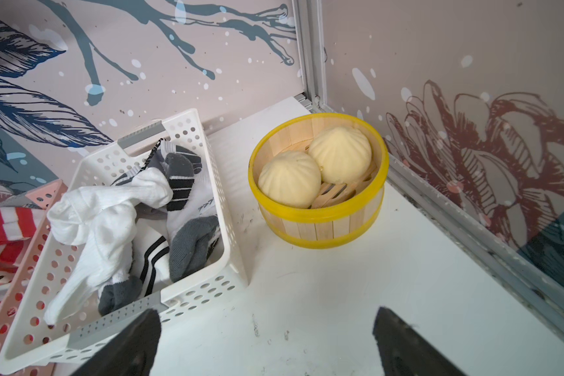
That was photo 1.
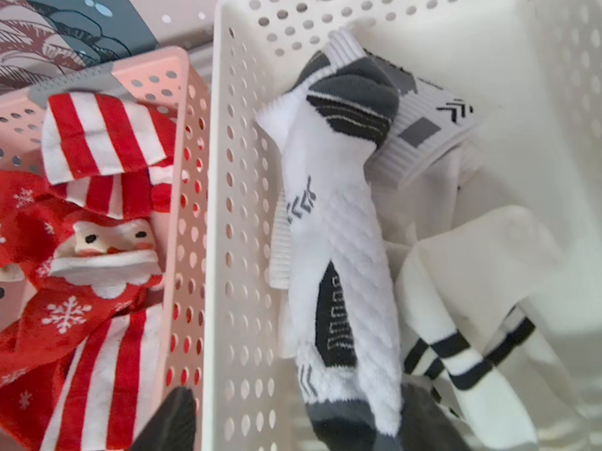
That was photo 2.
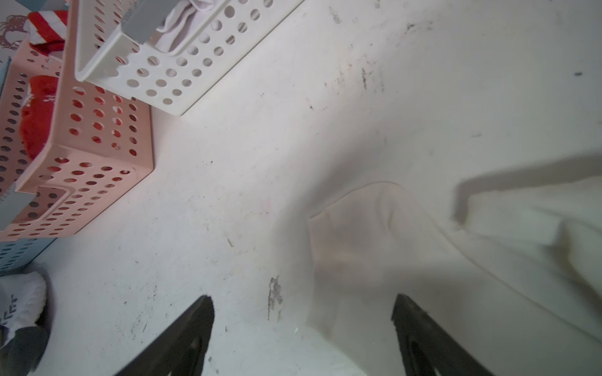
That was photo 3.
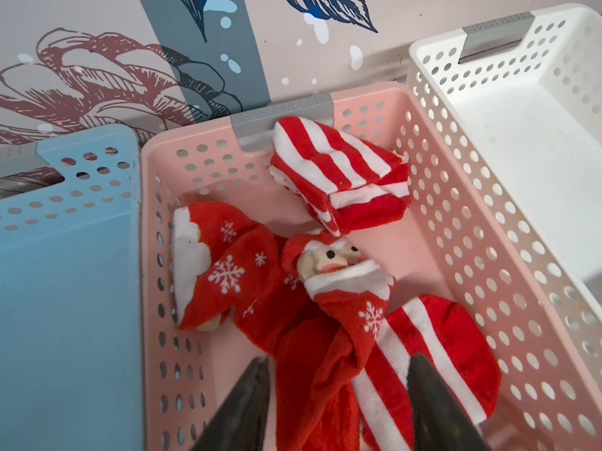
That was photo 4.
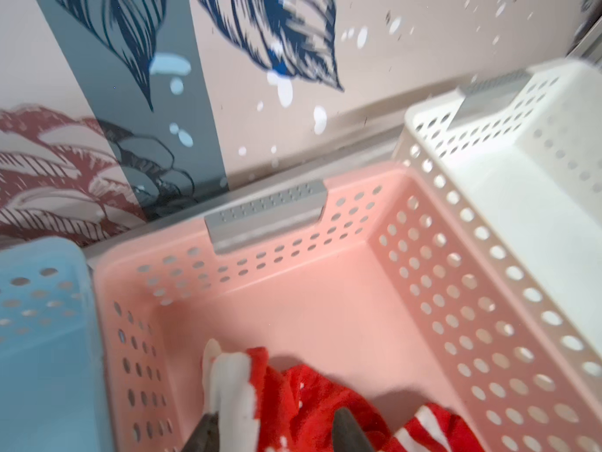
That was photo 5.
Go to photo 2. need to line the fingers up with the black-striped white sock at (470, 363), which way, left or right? Right.
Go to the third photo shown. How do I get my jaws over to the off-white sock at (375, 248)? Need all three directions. 4.2 cm right, then 0.2 cm up, then 3.3 cm forward.
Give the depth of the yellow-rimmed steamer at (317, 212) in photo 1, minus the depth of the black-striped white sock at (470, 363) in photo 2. 4.8 cm.
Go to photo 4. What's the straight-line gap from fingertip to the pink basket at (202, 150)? 19.4 cm.
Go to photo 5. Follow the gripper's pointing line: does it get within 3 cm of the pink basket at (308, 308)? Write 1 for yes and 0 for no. 0
